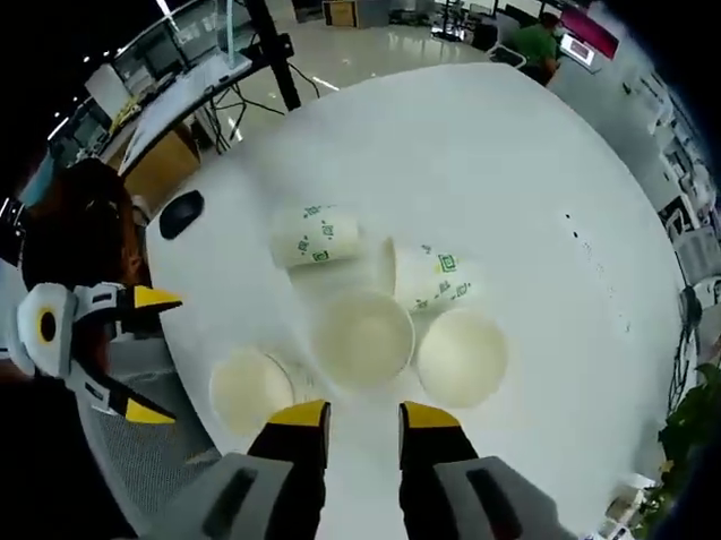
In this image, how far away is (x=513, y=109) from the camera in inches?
14.61

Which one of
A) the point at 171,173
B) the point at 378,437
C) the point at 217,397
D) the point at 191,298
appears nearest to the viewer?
the point at 217,397

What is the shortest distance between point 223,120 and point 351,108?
64.59 inches

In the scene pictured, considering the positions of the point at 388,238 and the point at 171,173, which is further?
the point at 171,173

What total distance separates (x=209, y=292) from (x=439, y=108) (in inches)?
19.58

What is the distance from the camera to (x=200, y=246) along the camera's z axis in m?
0.294

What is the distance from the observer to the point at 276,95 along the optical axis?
59.92 inches

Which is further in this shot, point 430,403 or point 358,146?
point 358,146

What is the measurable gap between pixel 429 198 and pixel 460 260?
12.5cm

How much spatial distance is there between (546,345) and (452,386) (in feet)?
0.592

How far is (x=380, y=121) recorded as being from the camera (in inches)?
13.79

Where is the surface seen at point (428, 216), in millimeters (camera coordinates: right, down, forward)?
(83, -66, 280)

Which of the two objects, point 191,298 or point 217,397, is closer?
point 217,397

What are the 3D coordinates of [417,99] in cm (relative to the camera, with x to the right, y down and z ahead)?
(11.1, -34.4, 37.6)

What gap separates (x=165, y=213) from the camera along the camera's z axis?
290 millimetres

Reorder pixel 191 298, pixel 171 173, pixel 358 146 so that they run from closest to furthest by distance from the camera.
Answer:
pixel 191 298 < pixel 358 146 < pixel 171 173

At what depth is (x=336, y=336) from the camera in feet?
0.543

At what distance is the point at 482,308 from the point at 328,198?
23.1 centimetres

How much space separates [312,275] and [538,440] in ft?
1.166

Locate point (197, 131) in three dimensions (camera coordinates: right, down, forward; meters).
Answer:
(-1.298, -1.141, 1.337)

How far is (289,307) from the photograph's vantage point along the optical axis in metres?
0.254

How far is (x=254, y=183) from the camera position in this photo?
322mm

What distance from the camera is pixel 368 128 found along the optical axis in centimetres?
34.5
